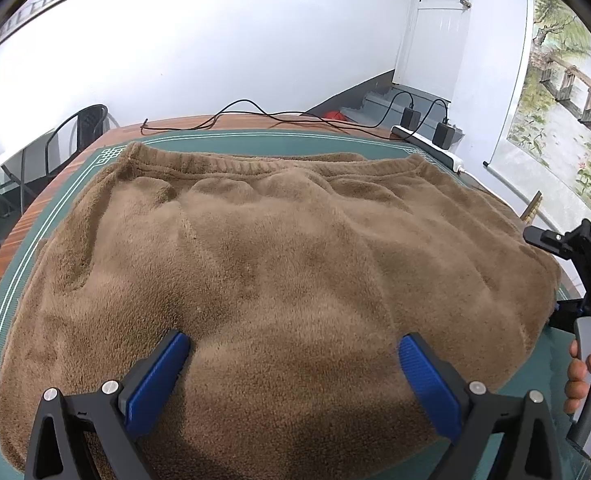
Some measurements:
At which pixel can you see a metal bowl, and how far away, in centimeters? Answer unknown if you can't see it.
unknown
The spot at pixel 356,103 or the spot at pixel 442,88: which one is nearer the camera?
the spot at pixel 442,88
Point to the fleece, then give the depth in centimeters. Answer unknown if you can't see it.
266,269, 13 cm
